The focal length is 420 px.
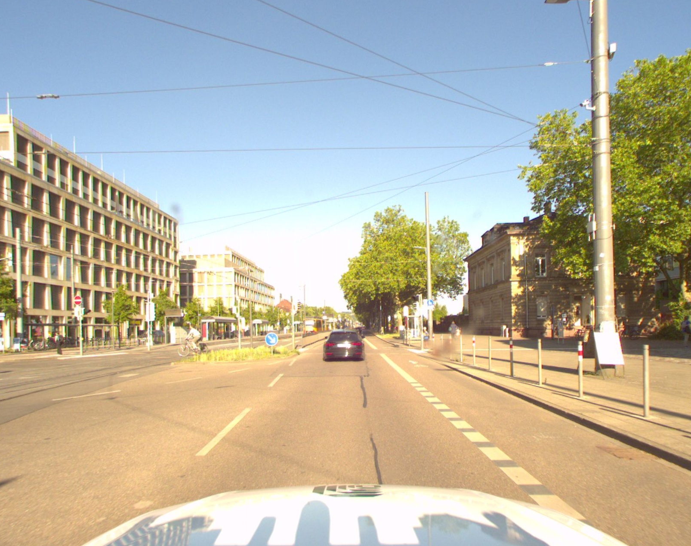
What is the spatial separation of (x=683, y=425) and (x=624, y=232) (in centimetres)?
2660

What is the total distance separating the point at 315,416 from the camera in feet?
22.9

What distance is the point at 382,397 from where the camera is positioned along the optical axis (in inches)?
354

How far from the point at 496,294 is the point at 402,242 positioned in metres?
17.1

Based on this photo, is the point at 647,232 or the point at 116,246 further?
the point at 116,246

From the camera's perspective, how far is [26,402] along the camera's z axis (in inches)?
343

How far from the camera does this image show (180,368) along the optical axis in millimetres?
15885

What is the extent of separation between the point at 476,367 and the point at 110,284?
62.1 m

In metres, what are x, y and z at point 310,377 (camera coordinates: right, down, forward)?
(-1.07, 3.20, 12.56)

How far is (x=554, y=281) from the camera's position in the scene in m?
38.8

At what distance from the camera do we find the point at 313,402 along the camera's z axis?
8420mm

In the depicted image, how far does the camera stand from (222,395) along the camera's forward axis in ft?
31.0

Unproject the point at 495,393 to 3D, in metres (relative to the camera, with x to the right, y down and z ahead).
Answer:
(3.39, 2.71, 9.22)

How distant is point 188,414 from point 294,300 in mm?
19062

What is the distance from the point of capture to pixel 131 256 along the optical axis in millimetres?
68526

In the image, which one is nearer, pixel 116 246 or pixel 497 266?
pixel 497 266

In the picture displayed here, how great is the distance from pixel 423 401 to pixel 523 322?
33.5 metres

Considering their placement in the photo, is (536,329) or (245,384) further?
(536,329)

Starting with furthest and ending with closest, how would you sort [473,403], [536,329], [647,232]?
[536,329]
[647,232]
[473,403]

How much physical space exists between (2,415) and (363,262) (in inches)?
1929

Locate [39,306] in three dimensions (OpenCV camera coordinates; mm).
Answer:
(-35405, 3873, 47749)

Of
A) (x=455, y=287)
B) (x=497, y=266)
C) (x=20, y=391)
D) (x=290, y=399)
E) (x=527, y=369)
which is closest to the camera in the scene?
(x=290, y=399)

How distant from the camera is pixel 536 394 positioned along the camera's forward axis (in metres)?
8.60
